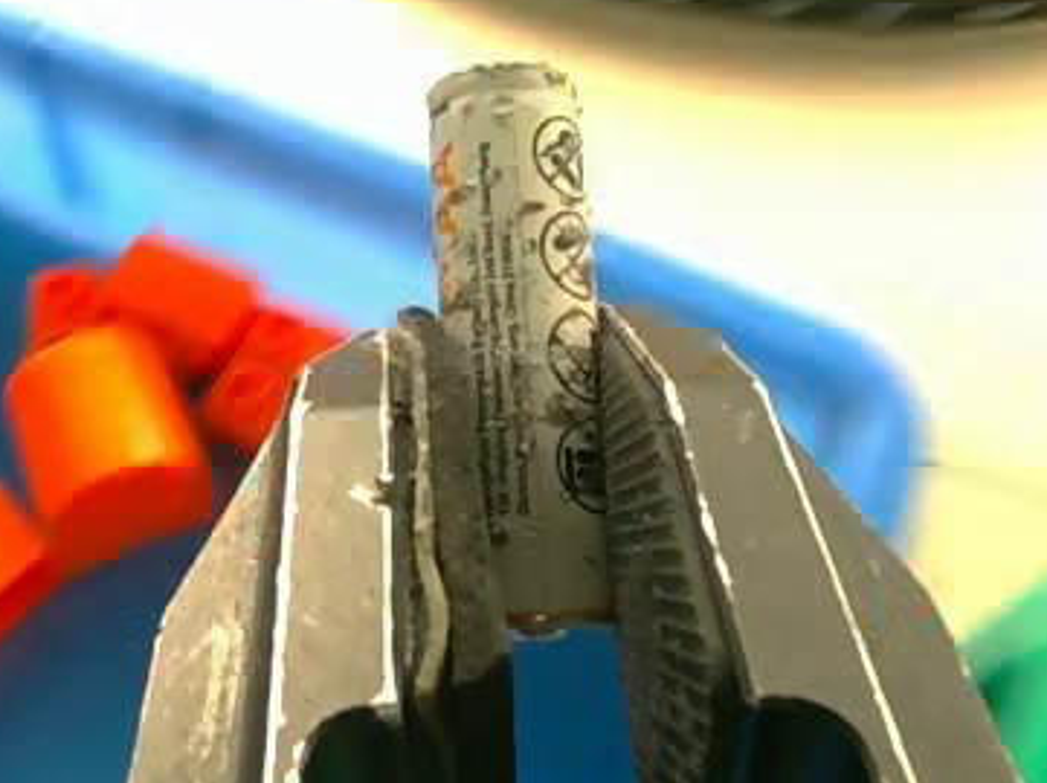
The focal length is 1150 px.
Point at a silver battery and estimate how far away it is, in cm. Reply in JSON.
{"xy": [517, 271], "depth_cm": 9.5}
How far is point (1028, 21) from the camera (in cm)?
30.4
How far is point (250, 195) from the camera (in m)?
0.22
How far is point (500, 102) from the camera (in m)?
0.10
